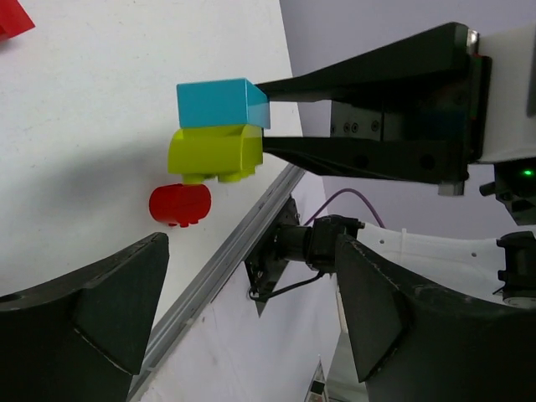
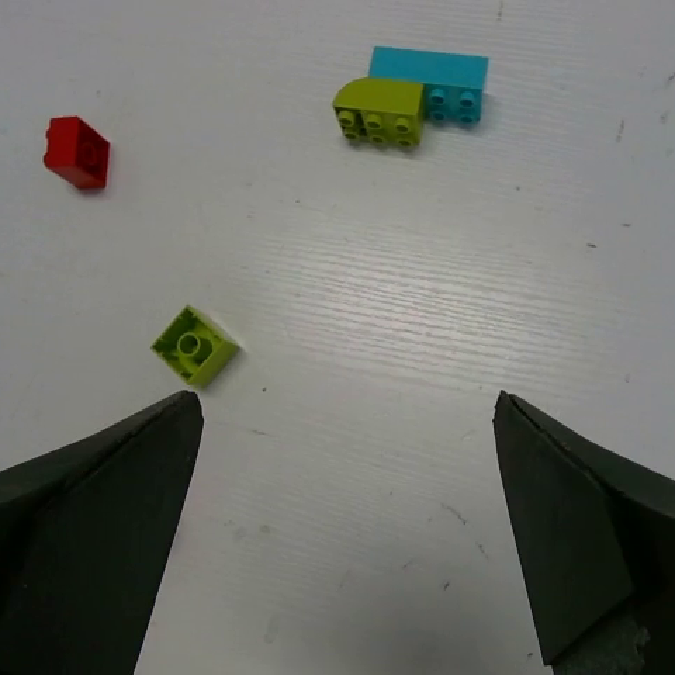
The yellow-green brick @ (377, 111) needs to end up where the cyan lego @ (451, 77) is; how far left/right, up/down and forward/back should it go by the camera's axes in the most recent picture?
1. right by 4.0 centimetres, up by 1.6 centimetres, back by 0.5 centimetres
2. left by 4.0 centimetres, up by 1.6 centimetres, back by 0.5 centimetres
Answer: 1
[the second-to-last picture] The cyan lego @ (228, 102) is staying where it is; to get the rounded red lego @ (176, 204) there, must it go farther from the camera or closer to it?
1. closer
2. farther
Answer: 1
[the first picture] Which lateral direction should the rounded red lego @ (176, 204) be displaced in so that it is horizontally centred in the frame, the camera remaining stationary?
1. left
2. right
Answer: 2
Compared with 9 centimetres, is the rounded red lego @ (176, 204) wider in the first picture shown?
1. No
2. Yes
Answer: 1
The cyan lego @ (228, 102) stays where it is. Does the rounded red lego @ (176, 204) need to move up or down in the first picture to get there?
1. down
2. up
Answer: 2
